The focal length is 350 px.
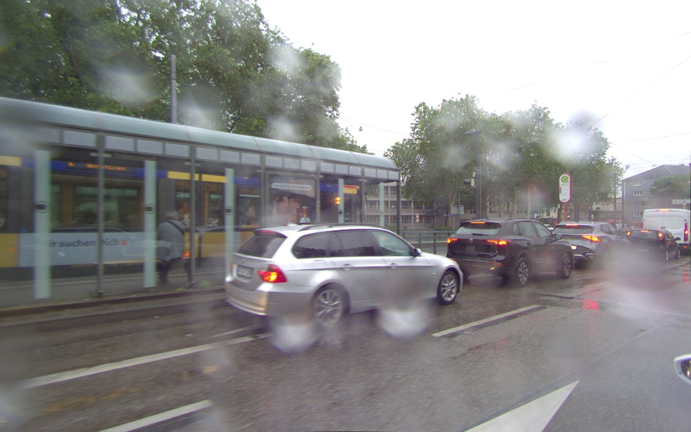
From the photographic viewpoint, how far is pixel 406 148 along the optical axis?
51790mm

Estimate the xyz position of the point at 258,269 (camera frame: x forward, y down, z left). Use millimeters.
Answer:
(4739, 649, 1193)

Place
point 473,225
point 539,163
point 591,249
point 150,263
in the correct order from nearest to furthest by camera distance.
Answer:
point 150,263
point 473,225
point 591,249
point 539,163

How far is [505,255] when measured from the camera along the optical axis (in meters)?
8.13

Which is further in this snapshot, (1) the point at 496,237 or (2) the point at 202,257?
(2) the point at 202,257

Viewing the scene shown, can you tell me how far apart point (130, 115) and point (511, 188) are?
2180 inches

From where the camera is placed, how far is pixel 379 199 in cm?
950

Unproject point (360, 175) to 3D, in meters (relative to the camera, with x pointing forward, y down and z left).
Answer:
(8.99, -1.05, -0.31)

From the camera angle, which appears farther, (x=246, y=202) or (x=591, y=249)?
(x=591, y=249)

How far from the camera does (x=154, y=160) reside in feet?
24.7

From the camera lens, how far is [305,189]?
7946 mm

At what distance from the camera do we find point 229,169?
22.9ft

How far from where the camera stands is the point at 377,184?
9498mm

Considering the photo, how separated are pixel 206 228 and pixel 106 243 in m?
2.21

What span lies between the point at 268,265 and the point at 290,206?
3.20 metres

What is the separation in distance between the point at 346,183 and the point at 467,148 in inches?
1783

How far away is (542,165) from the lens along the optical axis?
51326mm

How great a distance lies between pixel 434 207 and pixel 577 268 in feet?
218

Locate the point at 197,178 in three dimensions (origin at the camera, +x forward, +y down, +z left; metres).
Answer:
(9.25, -1.01, 3.94)

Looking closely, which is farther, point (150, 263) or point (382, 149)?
point (382, 149)

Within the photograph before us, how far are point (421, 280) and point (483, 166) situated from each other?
63.8 meters

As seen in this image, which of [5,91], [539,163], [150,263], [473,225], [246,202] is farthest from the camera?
[539,163]

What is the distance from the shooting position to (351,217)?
1274cm
